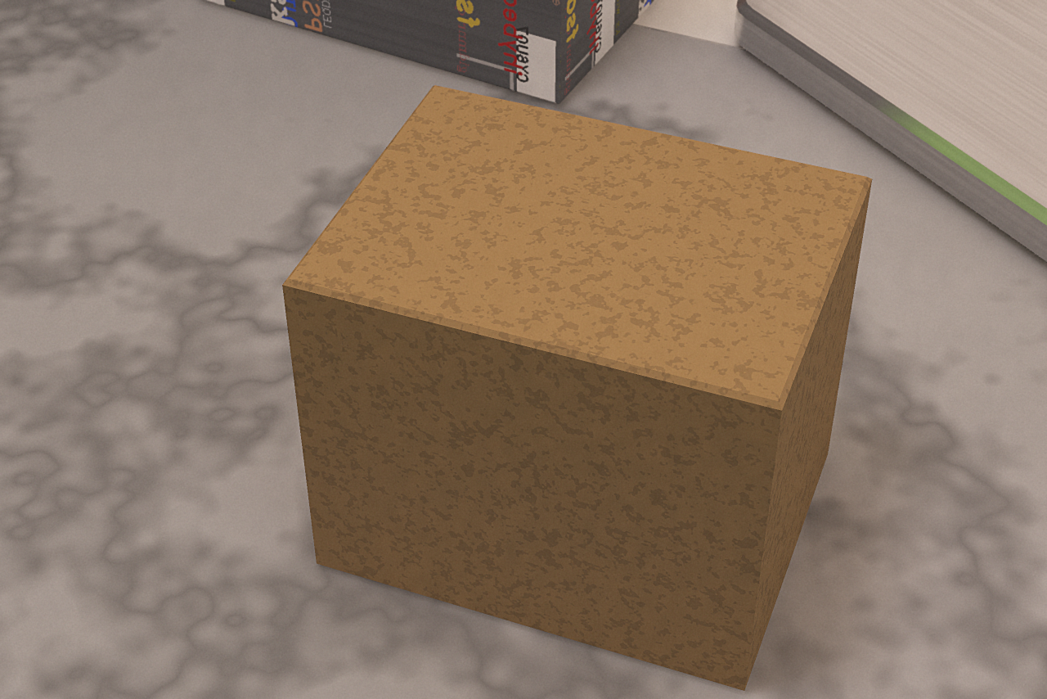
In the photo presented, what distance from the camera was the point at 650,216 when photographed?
0.883ft

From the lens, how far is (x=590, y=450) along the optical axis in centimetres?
25.7

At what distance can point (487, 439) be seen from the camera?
0.865ft

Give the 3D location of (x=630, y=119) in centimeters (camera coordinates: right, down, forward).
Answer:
(2.5, -5.3, 40.1)

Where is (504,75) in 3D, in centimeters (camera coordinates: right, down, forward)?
(-0.4, -6.4, 40.7)

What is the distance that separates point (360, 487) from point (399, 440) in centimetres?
1.5

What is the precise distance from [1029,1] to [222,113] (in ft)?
0.63

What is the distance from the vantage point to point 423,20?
16.08 inches

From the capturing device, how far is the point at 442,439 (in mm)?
267

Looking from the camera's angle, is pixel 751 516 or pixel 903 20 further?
pixel 903 20

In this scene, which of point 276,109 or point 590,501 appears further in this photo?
point 276,109

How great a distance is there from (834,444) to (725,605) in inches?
2.53

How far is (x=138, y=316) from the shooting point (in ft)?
1.15

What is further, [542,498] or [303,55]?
[303,55]

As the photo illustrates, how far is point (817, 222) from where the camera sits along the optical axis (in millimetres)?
268

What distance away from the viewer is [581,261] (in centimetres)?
26.1
